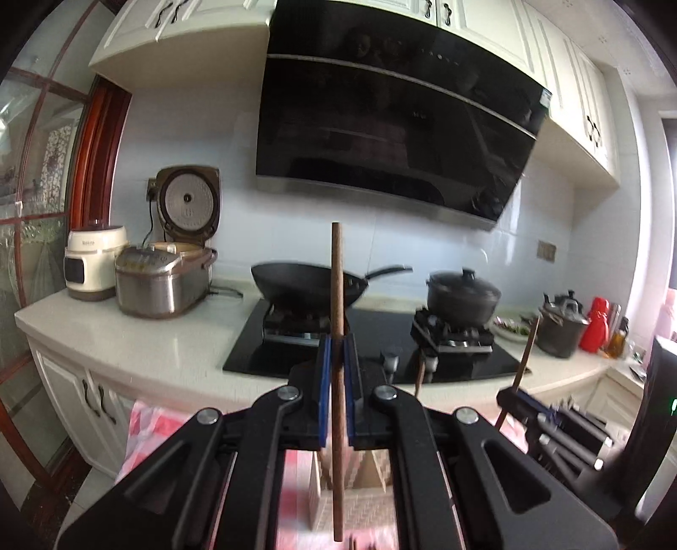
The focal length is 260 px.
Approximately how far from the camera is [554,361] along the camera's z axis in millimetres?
640

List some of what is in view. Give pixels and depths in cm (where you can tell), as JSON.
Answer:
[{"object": "brown wooden chopstick", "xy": [337, 296]}, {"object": "rice cooker", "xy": [169, 275], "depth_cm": 56.9}, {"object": "white kitchen counter", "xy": [148, 346], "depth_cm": 46.1}, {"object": "beige woven utensil holder", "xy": [363, 482], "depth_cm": 27.5}]

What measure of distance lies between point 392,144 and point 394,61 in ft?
0.86

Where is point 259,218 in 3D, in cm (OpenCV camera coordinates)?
(-28.4, -22.0, 90.9)

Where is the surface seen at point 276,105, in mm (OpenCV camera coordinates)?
(-173, -488, 608)

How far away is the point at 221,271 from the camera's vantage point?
37.08 inches

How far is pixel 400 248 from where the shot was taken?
990 mm

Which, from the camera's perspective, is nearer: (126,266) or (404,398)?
(404,398)

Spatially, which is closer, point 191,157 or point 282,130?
point 282,130

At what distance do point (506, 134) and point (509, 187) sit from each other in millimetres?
211

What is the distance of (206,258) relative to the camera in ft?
2.38

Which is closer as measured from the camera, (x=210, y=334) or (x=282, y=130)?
(x=210, y=334)

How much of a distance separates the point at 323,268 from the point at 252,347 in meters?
0.35

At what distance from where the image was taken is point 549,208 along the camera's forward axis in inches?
40.20

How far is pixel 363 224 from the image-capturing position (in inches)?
37.50

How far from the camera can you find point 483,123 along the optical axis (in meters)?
0.62

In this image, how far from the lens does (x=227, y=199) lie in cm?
87.7

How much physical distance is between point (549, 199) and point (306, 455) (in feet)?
5.00
